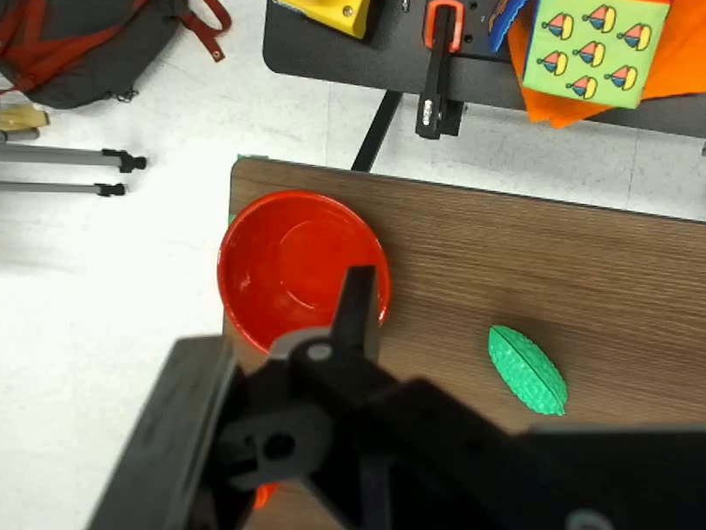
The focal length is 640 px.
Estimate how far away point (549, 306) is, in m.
0.577
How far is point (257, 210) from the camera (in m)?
0.551
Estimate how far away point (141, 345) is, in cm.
144.0
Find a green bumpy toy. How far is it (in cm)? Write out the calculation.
Location: (529, 371)
Endpoints: (492, 327), (562, 414)
Size in pixels = sqrt((562 - 492)**2 + (414 - 327)**2) = 112 px
True size ~ 9.9 cm
Depth = focal length * true size / size in pixels = 640 * 9.9 / 112 = 56.6 cm
